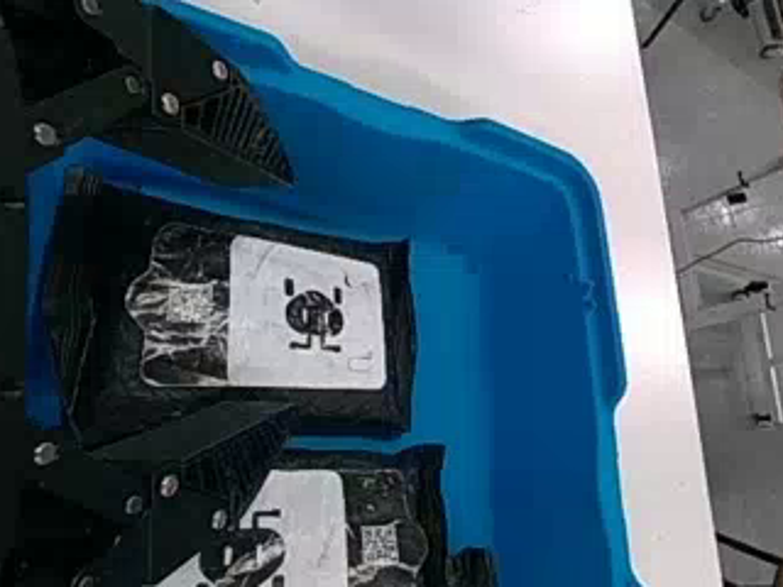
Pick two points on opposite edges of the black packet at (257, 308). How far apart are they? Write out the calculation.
Real size ≈ 13.1 cm
Endpoints: (42, 308), (412, 308)
Apparent size = 412 − 42 = 370 px
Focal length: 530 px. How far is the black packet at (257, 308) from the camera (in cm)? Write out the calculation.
Distance from the camera = focal length × real size / apparent size = 530 × 13.1 / 370 = 18.8 cm
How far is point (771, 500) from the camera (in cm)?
188.6
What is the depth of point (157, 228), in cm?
18.6
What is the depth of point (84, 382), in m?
0.16
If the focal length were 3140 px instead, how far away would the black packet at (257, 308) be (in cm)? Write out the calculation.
Distance from the camera = focal length × real size / apparent size = 3140 × 13.1 / 370 = 111.2 cm
